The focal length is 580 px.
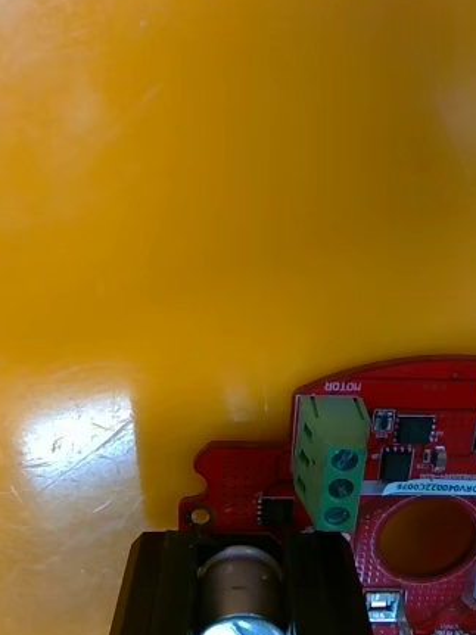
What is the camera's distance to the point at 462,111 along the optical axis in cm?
7.8

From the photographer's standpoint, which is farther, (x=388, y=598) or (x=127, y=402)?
(x=388, y=598)

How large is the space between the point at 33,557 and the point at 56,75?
8.9 cm

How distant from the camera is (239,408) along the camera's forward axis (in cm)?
10.0

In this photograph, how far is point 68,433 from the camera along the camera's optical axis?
0.326 feet

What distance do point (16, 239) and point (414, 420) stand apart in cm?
7.2

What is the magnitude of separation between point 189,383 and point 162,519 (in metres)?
0.032

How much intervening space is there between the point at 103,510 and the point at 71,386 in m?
0.029

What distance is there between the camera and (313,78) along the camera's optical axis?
0.073 metres

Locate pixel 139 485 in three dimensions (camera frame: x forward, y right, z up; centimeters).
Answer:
(10.7, -1.8, -3.0)

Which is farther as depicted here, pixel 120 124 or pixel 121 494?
pixel 121 494

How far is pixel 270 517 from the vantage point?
0.364ft

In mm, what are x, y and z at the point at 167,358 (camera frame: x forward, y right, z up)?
(94, -11, -6)

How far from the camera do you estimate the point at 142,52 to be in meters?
0.070

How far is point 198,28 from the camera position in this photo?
0.226ft

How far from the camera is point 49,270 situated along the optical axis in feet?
0.274

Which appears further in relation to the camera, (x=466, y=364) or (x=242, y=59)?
(x=466, y=364)

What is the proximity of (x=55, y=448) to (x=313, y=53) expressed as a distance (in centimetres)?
7.5

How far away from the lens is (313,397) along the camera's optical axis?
10.0cm

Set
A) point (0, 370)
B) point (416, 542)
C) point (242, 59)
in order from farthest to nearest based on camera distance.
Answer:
1. point (416, 542)
2. point (0, 370)
3. point (242, 59)

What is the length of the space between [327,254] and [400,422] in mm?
35

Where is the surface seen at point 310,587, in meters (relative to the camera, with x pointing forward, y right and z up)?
(0.089, 0.011, -0.040)

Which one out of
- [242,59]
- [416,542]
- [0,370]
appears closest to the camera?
[242,59]
